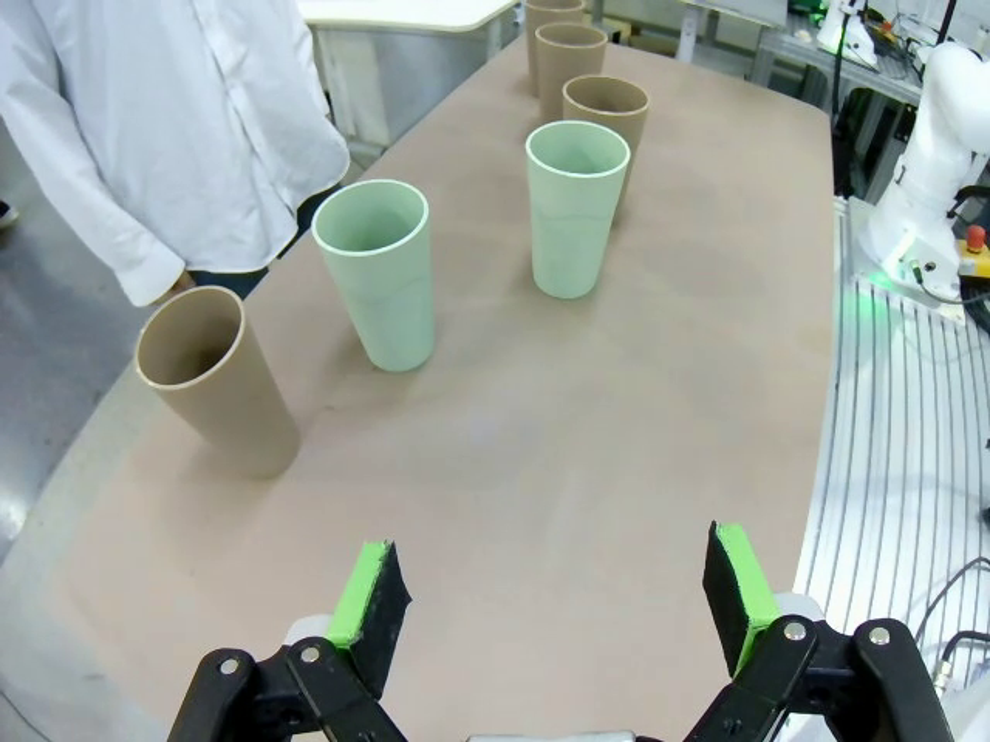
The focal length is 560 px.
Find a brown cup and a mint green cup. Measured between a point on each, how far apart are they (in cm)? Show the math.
Brown cup: at (537, 19), depth ≈ 67.6 cm
Mint green cup: at (373, 224), depth ≈ 44.6 cm
Difference across the image ≈ 41.2 cm
Depth difference = 67.6 − 44.6 = 23.0 cm
Total distance = √(difference across the image² + depth difference²) = √(41.2² + 23.0²) = 47.2 cm
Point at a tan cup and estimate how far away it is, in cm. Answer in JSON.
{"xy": [197, 354], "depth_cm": 38.5}
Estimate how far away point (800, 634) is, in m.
0.082
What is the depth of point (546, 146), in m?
0.474
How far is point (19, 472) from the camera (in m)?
1.400
